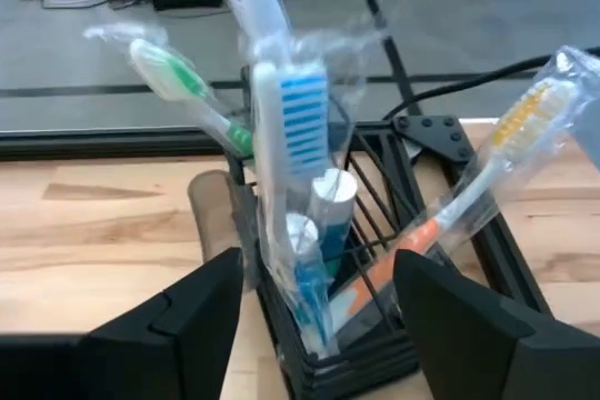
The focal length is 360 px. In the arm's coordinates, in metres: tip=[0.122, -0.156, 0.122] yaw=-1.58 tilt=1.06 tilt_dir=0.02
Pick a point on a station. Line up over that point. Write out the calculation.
Station: at (357, 332)
Where the gripper would land: (314, 342)
Error right in the image ≈ 0.020 m
Error up in the image ≈ 0.005 m
Image right, in the arm's axes = (cos(yaw), sin(yaw)) = (cos(-1.58), sin(-1.58)) = (-0.009, -1.000)
Image up, in the arm's axes = (-sin(yaw), cos(yaw)) = (1.000, -0.009)
Move = error right × image right + error up × image up = 0.020 × (-0.009, -1.000) + 0.005 × (1.000, -0.009) = (0.005, -0.020) m
Target = tip + move = (0.122, -0.156) + (0.005, -0.020) = (0.127, -0.176) m
Length of the move = √(0.005² + (-0.020)²) = 0.021 m
Lined up to begin with (within 0.02 m)? 0.021 ≥ 0.02, so no
